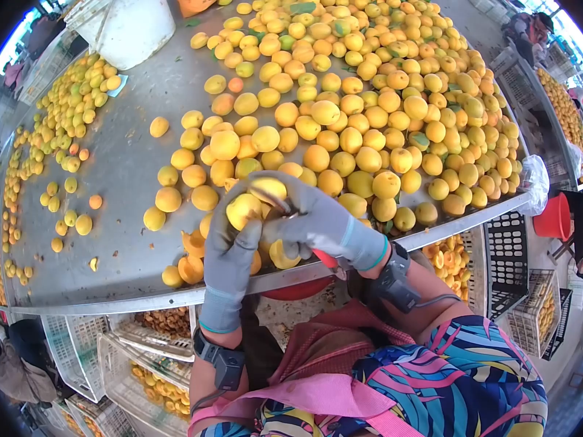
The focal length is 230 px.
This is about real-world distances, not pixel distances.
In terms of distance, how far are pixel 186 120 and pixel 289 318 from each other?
0.696 meters

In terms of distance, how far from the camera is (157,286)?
14.88 inches

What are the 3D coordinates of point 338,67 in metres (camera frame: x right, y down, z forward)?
(0.113, -0.376, 0.458)

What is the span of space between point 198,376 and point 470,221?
552 mm

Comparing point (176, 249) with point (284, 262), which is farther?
point (176, 249)

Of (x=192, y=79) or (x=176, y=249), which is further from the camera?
(x=192, y=79)

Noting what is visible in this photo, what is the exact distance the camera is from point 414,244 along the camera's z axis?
0.341 metres

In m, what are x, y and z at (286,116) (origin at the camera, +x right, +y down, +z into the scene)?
(-0.009, -0.186, 0.380)

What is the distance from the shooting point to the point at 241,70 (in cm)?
39.9

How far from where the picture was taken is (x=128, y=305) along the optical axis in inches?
12.62

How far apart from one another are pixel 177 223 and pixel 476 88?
75.8 cm

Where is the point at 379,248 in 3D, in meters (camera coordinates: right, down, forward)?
(0.105, 0.035, 0.253)

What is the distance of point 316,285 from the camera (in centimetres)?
51.1

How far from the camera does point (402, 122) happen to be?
0.373 meters

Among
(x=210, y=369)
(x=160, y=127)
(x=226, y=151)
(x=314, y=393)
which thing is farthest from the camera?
(x=160, y=127)

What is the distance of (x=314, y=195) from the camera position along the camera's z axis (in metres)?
0.252

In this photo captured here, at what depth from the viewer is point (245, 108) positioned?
38.7cm

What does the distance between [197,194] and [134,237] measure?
0.603 feet

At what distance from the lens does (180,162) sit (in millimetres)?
370

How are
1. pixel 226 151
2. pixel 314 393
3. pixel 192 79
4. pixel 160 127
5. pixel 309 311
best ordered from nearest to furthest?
pixel 314 393 < pixel 226 151 < pixel 160 127 < pixel 192 79 < pixel 309 311

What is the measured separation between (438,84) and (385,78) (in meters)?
0.121

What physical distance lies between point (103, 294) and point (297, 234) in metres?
0.492

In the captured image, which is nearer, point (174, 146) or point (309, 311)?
point (174, 146)
